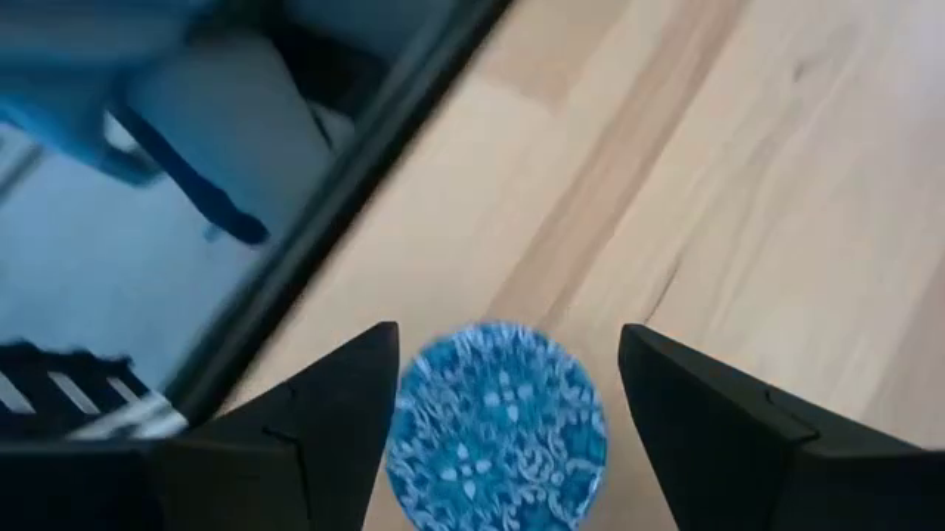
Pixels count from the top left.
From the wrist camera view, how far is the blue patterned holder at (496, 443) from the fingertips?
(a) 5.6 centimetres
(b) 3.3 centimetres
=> b
